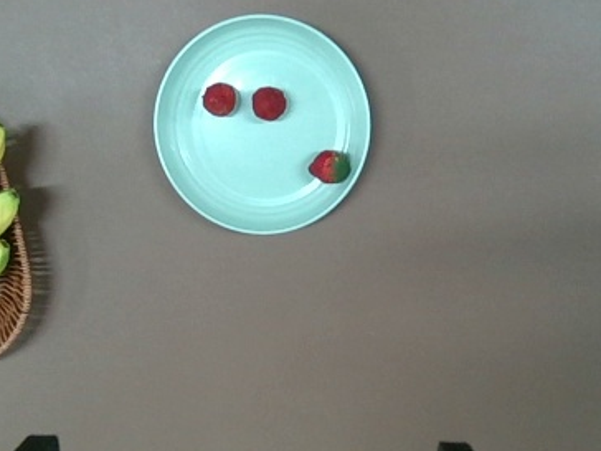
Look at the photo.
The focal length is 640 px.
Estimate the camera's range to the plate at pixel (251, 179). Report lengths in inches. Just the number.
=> 24.3
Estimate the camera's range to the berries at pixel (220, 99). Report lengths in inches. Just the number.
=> 23.0
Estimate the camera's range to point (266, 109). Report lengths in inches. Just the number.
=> 22.9
